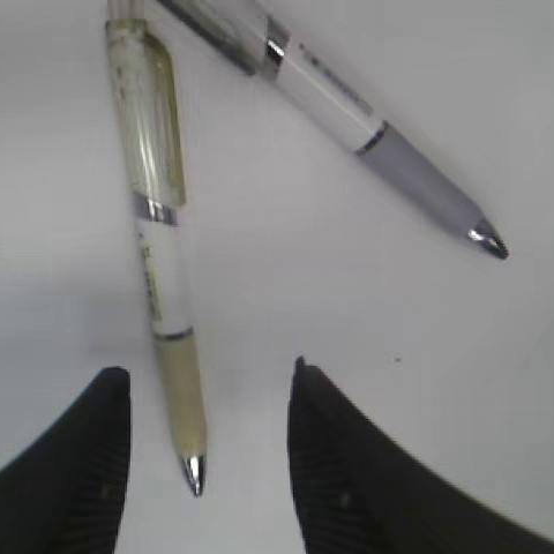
Of the yellow pen at column 159, row 260 or the grey pen at column 350, row 115, which one would someone be wrong to call the one on the right in this photo?
A: the yellow pen
B: the grey pen
=> A
Suppose the grey pen at column 350, row 115 stays put and the yellow pen at column 159, row 260 gets nudged away from it. Seen from the camera, does the yellow pen at column 159, row 260 slide left or right?
A: right
B: left
=> B
